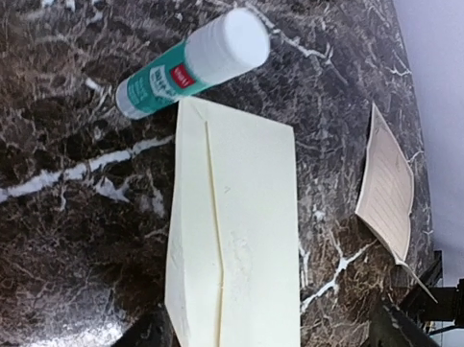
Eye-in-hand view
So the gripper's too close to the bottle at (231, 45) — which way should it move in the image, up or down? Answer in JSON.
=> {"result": "down"}
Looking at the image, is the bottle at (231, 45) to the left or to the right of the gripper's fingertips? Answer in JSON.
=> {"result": "left"}
